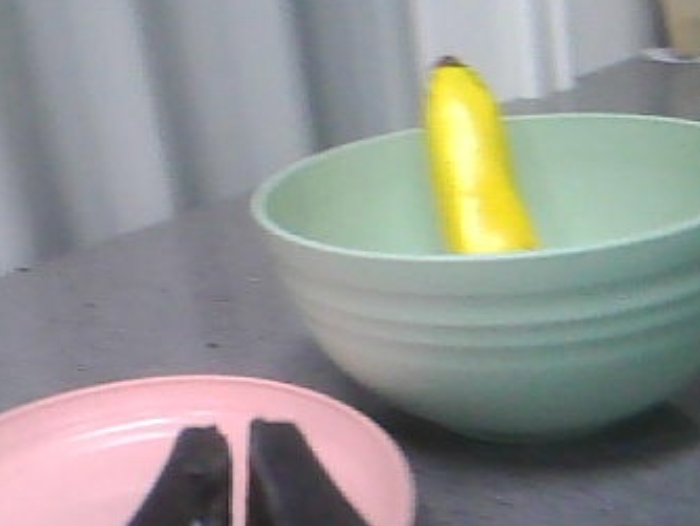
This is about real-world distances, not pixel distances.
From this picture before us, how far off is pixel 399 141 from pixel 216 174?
1.124ft

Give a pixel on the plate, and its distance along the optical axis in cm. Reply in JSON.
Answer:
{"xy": [42, 524], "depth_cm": 37.6}

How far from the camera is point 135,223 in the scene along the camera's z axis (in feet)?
2.583

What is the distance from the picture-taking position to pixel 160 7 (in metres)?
0.761

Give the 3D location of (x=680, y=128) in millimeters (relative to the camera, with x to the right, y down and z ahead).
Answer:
(138, -57, 458)

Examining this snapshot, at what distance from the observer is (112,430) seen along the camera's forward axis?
419 mm

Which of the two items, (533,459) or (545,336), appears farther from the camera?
(533,459)

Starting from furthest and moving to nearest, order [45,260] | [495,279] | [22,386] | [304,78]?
1. [304,78]
2. [45,260]
3. [22,386]
4. [495,279]

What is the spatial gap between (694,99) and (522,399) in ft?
2.071

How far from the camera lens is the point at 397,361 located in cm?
36.3

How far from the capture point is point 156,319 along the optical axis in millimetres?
574

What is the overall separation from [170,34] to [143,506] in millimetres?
715

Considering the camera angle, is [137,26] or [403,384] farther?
[137,26]

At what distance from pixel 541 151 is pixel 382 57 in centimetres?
40.9

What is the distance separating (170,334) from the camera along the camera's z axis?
1.813ft

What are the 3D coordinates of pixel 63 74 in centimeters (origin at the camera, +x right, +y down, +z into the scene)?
(-20.5, -13.6, 72.3)

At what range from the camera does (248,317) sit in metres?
0.565

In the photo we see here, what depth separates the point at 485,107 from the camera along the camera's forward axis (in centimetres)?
49.1
